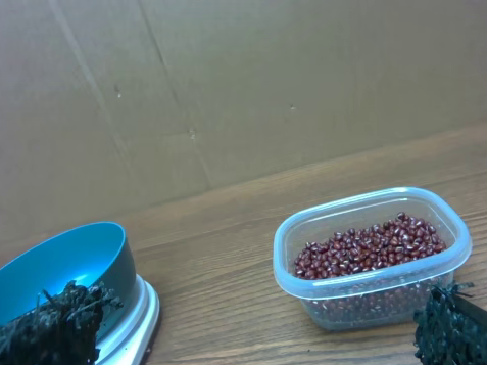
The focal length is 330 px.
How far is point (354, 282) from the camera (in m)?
0.245
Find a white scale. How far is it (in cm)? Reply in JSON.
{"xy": [122, 346], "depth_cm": 31.8}
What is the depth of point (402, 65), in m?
0.555
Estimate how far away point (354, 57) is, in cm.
55.2
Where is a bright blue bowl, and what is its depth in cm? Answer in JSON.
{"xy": [86, 255], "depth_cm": 40.7}
